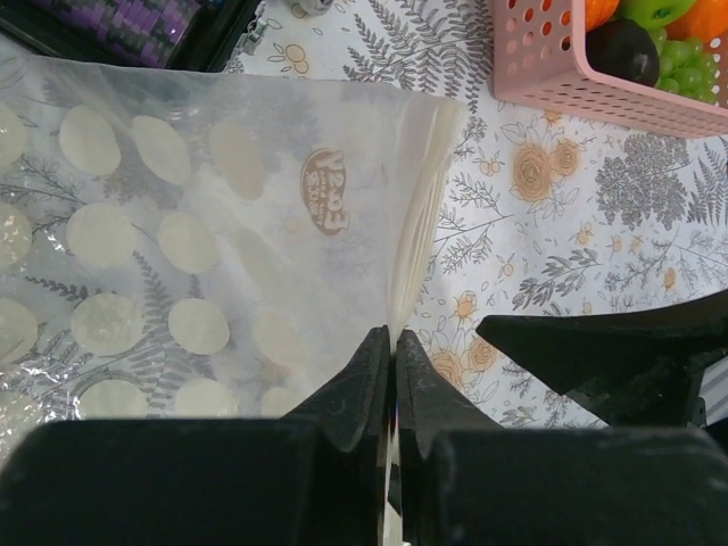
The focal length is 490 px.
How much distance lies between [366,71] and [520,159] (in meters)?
0.137

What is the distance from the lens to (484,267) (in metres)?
0.349

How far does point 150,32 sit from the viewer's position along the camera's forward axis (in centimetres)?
20.4

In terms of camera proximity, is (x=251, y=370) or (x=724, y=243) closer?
(x=251, y=370)

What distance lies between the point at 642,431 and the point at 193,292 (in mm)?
249

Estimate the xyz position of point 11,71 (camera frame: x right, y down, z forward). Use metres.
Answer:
(-0.151, -0.087, 0.221)

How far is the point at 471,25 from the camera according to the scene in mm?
336

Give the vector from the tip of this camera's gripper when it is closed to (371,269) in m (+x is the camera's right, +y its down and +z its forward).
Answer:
(-0.004, -0.023, 0.153)

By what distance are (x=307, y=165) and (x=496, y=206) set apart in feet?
0.487

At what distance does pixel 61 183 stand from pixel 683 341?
0.271 meters

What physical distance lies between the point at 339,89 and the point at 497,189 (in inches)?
5.41

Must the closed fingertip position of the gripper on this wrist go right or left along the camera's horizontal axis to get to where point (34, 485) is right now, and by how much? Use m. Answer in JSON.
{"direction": "left", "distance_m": 0.030}

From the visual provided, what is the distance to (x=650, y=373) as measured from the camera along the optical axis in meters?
0.191

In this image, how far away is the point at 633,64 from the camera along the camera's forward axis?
1.086ft

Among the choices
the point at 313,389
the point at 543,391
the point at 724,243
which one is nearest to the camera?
the point at 313,389

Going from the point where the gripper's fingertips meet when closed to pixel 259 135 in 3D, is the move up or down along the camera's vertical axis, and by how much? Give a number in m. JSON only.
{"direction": "up", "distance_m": 0.094}

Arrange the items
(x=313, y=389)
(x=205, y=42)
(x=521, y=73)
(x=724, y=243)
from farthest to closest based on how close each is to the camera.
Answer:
(x=724, y=243)
(x=521, y=73)
(x=313, y=389)
(x=205, y=42)

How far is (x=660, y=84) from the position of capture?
380mm

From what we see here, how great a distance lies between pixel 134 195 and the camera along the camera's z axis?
244mm

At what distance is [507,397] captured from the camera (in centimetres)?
36.5

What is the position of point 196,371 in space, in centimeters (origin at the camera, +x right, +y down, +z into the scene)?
(-8.7, 5.1, 26.0)

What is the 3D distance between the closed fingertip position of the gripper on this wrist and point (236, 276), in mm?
142

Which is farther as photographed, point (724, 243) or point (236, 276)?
point (724, 243)

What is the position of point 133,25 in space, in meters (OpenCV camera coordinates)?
(-0.092, -0.099, 0.202)

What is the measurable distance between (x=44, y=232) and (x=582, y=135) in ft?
1.237

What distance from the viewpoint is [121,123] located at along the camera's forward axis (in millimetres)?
239

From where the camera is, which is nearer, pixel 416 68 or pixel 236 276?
pixel 236 276
